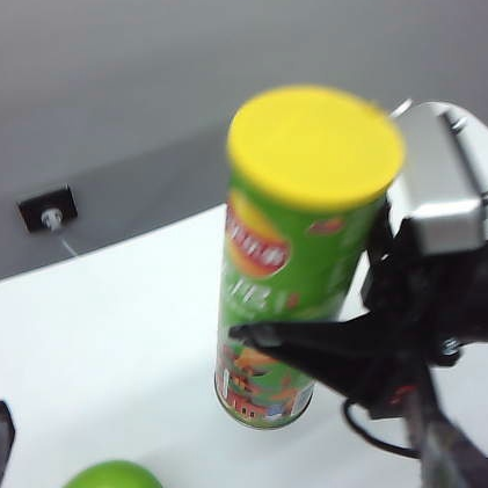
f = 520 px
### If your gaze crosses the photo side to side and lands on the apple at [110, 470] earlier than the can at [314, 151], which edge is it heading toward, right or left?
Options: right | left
right

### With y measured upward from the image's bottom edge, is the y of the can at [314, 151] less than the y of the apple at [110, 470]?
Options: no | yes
no

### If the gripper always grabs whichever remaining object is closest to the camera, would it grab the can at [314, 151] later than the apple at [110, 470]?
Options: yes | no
no

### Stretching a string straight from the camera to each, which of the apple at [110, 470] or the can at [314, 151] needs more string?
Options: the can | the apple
the apple

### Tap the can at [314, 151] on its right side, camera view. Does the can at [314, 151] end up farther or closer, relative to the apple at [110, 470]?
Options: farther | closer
closer

